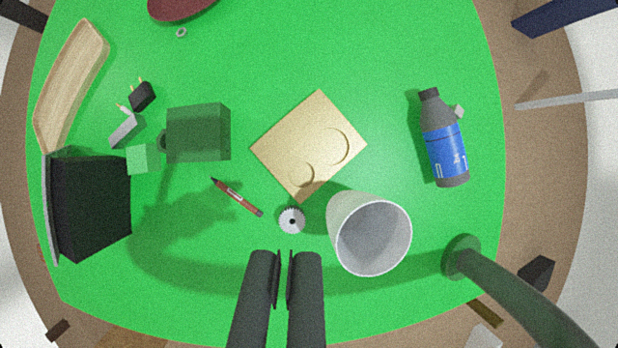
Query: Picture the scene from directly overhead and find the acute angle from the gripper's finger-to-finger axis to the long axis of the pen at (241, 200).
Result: 35°
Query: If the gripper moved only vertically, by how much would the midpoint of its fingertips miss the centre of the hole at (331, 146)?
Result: 78 mm
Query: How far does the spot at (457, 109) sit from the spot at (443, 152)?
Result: 91 mm
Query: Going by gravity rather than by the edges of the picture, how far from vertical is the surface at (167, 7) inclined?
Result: 88°
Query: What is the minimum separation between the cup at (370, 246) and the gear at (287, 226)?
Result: 25 mm
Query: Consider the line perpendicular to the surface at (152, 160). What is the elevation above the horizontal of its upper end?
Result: 0°
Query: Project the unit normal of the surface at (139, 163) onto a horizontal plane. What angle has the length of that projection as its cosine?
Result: 90°
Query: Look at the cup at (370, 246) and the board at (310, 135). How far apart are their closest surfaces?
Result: 20 mm
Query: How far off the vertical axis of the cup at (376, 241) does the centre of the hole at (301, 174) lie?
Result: 78 mm
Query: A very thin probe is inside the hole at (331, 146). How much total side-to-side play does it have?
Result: 46 mm
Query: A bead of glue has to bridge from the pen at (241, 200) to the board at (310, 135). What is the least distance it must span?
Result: 43 mm
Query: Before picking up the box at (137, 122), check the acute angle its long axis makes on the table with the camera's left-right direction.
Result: 30°
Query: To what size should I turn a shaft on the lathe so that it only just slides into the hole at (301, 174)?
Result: 32 mm
